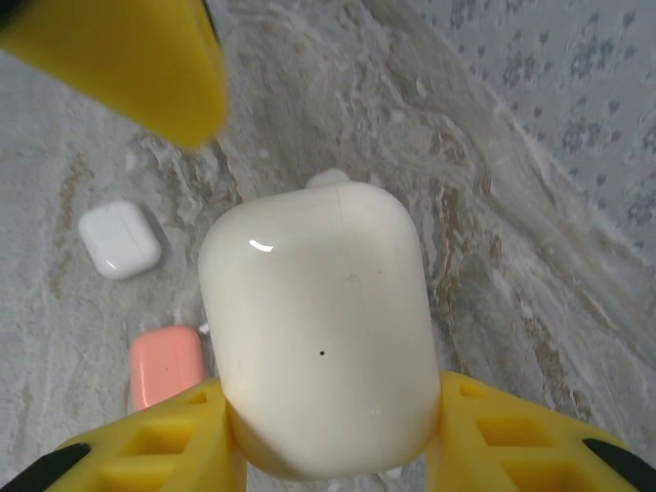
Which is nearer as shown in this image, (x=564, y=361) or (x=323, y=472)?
(x=323, y=472)

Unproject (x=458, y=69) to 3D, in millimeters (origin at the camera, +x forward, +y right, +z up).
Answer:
(539, 174, 239)

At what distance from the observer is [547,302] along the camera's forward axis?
1.296 feet

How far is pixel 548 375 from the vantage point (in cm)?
35.7

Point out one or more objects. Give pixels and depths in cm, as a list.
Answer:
- white charging case (320,332): 7.3 cm

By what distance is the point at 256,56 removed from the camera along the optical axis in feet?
1.438

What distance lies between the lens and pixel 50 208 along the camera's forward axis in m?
0.300

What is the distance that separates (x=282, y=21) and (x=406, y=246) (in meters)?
0.492

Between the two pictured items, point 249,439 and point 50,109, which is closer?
point 249,439

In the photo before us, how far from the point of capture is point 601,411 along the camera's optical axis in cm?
35.4

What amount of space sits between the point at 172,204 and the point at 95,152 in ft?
0.260

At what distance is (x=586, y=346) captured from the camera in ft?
1.256

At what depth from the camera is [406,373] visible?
0.076m

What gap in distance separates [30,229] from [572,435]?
34.5 centimetres

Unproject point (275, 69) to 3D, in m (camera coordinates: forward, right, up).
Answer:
(0.437, -0.060, 0.193)

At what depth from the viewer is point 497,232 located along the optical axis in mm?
420

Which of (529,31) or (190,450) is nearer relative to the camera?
(190,450)

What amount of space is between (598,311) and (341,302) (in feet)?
1.436
